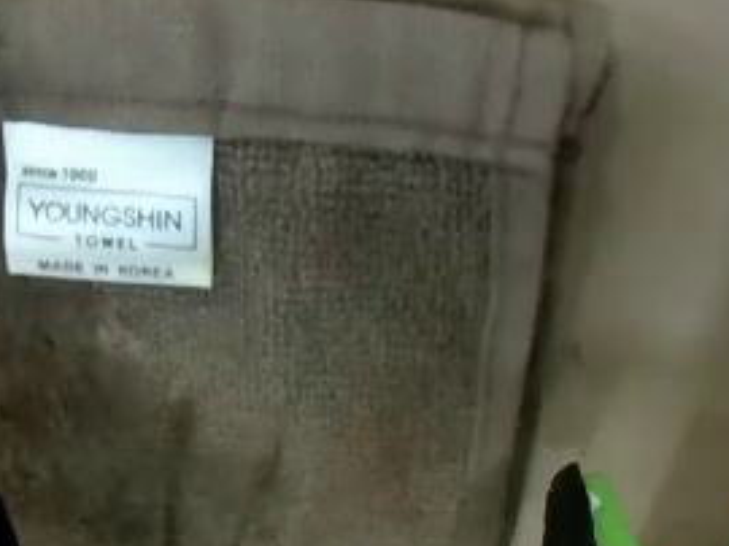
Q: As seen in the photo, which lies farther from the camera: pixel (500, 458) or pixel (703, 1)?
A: Pixel (500, 458)
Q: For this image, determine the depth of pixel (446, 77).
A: 4.9 inches
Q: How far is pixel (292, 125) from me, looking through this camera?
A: 5.0 inches
